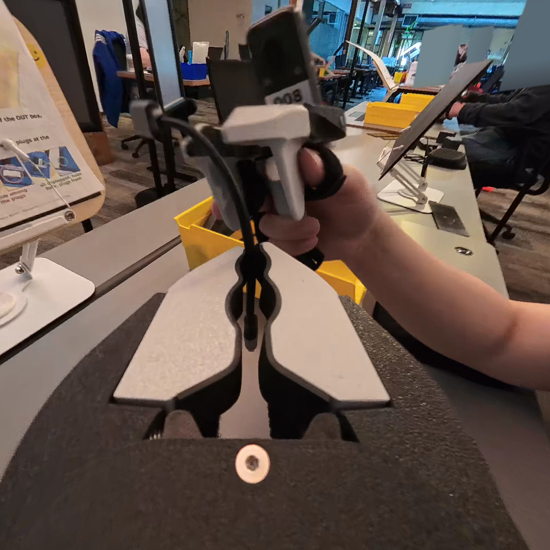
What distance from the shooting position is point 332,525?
0.045m

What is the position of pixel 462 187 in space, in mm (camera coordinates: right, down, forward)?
(666, -318, 1050)

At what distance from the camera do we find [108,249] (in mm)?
506

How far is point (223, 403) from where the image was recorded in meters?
0.073

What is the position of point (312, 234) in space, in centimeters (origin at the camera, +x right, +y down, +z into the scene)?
(2.6, -3.0, 20.6)

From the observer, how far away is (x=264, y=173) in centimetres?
18.6

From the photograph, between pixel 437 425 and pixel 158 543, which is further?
pixel 437 425

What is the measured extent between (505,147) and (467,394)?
77.40 inches

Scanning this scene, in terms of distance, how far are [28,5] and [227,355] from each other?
96.8 cm

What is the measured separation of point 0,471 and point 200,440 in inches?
13.03

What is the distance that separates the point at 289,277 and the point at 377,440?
0.058 metres

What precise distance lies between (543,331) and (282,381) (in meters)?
0.391

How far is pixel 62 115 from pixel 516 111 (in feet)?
6.674

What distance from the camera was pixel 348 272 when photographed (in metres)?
0.506

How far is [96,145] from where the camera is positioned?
2575 millimetres

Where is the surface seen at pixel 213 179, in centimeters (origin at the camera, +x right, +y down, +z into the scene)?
(-3.5, -5.5, 15.5)

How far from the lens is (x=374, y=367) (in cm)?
7.4

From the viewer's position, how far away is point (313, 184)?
17.1cm

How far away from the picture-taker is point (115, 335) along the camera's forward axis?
0.076 m

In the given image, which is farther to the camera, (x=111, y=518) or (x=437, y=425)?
(x=437, y=425)
